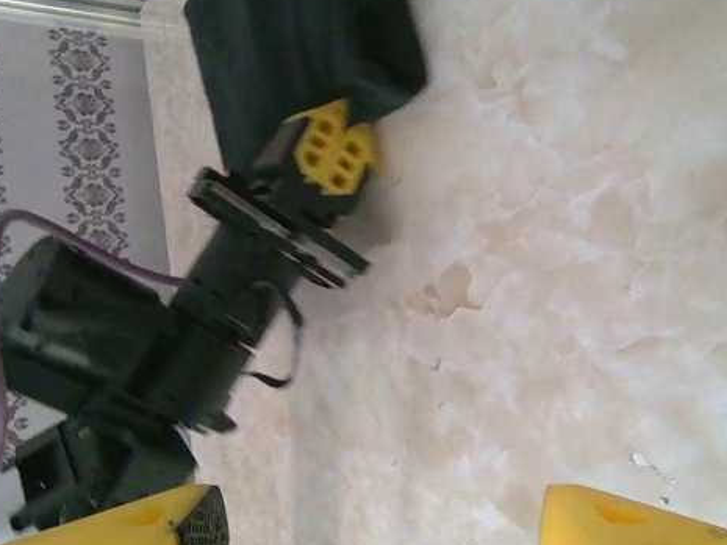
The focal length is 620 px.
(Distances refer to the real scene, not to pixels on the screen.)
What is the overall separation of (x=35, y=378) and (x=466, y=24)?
0.267m

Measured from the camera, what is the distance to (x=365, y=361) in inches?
16.05

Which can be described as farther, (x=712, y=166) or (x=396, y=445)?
(x=396, y=445)

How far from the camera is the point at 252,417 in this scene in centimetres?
57.8

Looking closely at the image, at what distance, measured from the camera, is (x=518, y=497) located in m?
0.299

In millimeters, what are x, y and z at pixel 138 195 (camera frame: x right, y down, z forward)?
(-296, -100, 816)

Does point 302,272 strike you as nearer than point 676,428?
No

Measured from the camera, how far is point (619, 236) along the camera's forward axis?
243mm

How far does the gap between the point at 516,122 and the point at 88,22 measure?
72.5cm

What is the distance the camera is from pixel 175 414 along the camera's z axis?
310 millimetres

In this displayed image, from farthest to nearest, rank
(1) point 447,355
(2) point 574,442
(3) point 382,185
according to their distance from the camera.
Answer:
(3) point 382,185
(1) point 447,355
(2) point 574,442

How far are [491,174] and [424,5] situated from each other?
106 millimetres

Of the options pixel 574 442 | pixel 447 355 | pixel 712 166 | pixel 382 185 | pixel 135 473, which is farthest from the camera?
pixel 382 185

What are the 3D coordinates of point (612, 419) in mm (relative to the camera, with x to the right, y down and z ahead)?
(103, 61, 251)

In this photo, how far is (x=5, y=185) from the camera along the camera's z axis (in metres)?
0.739

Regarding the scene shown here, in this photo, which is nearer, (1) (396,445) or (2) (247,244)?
(2) (247,244)

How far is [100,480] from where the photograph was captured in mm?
293

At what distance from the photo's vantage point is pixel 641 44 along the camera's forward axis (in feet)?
0.754

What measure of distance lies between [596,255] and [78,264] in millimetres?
227

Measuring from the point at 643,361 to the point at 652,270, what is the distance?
36 millimetres

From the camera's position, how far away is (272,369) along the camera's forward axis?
1.743 ft

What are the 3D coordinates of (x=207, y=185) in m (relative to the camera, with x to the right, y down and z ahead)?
(-0.079, -0.044, 0.312)

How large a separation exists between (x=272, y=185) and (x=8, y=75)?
60.8cm
